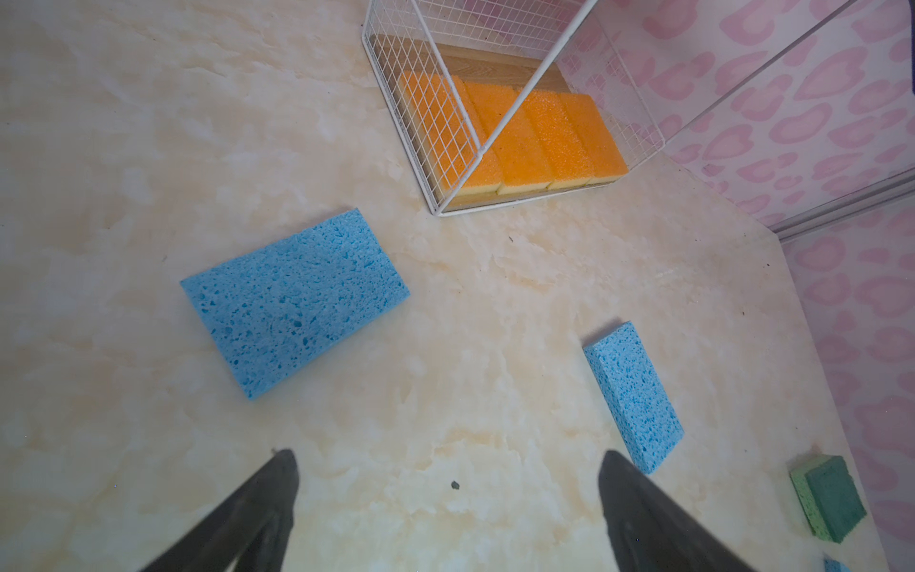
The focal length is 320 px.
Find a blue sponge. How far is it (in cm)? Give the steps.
Location: (287, 299)
Opposite edges: (267, 246), (329, 347)
Size in pixels = sqrt((329 - 267)^2 + (347 - 246)^2) = 119 px
True size ≈ 7.4 cm
Depth = focal length * true size / size in pixels = 320 * 7.4 / 119 = 19.9 cm
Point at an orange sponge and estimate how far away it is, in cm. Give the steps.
Location: (579, 106)
Opposite edges: (580, 93), (609, 181)
Size in pixels = sqrt((609 - 580)^2 + (181 - 93)^2) = 93 px
True size ≈ 12.2 cm
Depth = focal length * true size / size in pixels = 320 * 12.2 / 93 = 42.0 cm
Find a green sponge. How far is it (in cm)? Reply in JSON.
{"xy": [824, 485], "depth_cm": 40.4}
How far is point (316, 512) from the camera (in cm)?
18.9
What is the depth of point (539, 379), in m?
0.292
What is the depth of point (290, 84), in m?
0.276
